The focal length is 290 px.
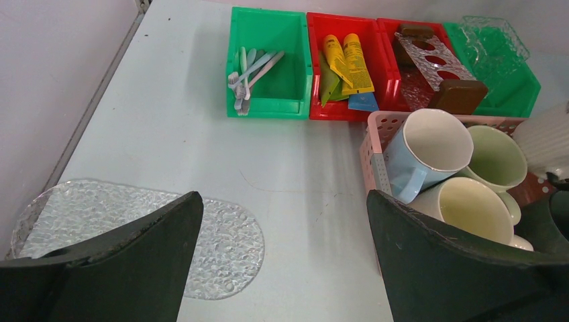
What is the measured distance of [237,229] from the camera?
0.369 m

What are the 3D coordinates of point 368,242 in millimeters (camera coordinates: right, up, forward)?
(107, -107, 380)

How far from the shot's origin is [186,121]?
0.442 meters

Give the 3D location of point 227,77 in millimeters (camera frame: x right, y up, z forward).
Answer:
(-82, 116, 398)

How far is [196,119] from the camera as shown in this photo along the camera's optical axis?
44.5 cm

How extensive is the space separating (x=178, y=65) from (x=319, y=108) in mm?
259

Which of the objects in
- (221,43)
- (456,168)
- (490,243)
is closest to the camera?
(490,243)

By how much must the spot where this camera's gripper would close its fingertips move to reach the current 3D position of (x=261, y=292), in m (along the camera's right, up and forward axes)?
(-0.028, -0.134, 0.187)

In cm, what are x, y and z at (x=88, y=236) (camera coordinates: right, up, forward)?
(-23.8, -9.0, 34.4)

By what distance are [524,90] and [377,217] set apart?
49.8 cm

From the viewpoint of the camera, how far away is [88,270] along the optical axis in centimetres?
6.5

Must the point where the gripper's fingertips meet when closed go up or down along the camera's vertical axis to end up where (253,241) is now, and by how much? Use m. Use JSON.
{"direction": "down", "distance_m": 0.082}

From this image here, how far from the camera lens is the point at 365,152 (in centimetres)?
39.9

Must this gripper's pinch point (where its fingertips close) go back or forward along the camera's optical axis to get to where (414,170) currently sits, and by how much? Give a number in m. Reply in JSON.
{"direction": "forward", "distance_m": 0.174}

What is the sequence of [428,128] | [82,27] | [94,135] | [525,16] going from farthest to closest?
1. [525,16]
2. [82,27]
3. [94,135]
4. [428,128]

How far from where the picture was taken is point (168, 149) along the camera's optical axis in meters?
0.414

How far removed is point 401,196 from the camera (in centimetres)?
32.8

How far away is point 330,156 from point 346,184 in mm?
50

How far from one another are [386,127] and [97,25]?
0.497 meters

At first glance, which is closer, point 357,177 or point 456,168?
point 456,168

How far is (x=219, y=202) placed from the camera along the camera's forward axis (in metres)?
0.383

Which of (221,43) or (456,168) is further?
(221,43)

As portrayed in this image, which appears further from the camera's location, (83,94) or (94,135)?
(83,94)

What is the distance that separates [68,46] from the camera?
421 millimetres

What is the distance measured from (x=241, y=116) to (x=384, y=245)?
33.2cm

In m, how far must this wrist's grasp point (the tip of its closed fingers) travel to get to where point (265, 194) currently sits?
0.251

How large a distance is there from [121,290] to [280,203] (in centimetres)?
31.9
